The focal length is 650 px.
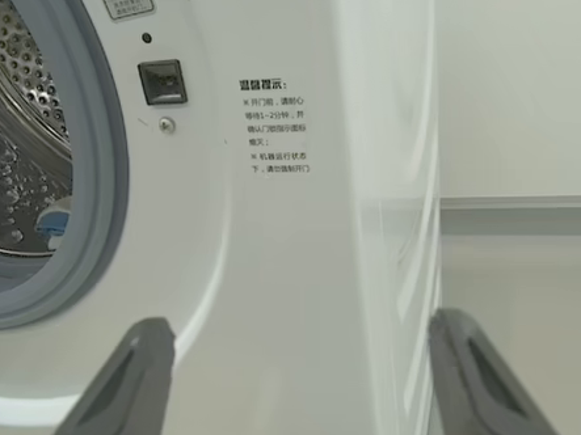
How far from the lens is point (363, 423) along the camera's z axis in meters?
0.380

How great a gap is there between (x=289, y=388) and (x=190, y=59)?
198 millimetres

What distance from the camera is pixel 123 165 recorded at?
14.38 inches

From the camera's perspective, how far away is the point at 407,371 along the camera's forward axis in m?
0.489

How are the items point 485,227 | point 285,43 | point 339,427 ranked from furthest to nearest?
point 485,227 > point 339,427 > point 285,43

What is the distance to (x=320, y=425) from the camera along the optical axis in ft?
1.285

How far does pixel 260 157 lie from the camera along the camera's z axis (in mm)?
310

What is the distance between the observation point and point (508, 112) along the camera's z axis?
845 millimetres

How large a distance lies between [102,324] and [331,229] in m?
0.200

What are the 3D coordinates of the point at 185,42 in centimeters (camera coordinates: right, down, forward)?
(-5.0, -8.4, 31.5)

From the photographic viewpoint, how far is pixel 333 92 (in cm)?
28.5

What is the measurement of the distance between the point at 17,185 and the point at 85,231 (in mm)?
264

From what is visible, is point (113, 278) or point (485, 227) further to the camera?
point (485, 227)

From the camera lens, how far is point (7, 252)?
0.517 metres

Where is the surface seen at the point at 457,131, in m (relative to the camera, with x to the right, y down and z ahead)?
(0.227, -0.116, 0.877)

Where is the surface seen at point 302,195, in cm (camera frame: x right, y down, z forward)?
(0.6, -1.0, 31.4)

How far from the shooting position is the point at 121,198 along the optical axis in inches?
14.89

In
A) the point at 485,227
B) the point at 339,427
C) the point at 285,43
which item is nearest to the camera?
the point at 285,43

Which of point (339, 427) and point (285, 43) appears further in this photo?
point (339, 427)

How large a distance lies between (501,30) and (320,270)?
0.582 meters

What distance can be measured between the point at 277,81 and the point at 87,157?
0.432ft

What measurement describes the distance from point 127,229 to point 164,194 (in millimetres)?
42
